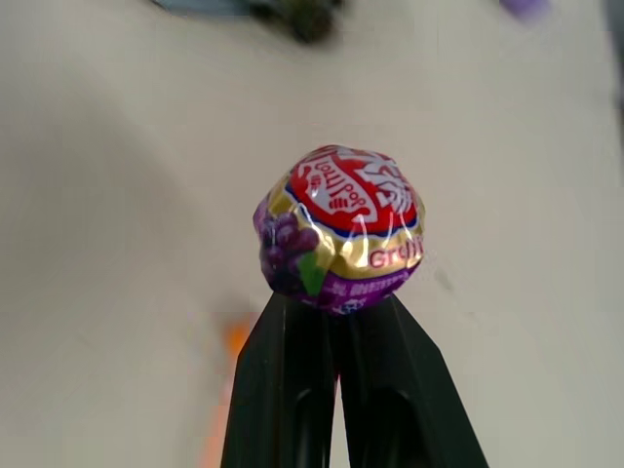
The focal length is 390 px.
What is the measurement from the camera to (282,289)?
6.8cm

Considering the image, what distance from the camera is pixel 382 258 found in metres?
0.06

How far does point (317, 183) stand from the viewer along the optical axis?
68 mm

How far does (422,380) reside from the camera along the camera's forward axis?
0.201 feet

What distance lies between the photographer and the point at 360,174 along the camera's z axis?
6.9 centimetres

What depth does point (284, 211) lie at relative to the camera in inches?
2.65

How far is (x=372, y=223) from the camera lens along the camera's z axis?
63 mm

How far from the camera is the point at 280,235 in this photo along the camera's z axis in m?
0.07

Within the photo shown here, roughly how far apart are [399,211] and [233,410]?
42mm

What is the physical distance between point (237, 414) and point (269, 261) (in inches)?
1.00

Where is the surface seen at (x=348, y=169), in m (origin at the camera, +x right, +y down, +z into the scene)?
(0.008, -0.012, 0.070)

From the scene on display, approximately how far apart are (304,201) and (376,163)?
0.056 feet

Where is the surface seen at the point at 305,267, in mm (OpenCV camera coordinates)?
(0, 6, 64)

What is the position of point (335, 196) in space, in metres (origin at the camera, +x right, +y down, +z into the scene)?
(0.005, -0.006, 0.066)

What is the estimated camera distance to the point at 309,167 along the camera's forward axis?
7.2 cm
